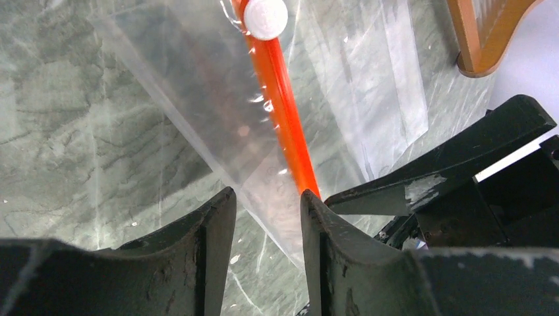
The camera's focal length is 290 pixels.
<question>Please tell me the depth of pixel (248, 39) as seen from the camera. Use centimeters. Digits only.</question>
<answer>14.7</answer>
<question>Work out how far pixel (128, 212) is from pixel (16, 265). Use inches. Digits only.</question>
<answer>4.5</answer>
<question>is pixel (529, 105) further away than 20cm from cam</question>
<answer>no</answer>
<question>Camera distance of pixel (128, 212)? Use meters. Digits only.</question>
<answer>0.139</answer>
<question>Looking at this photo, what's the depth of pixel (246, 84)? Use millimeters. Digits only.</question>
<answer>157</answer>
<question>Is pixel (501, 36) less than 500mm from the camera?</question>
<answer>yes</answer>
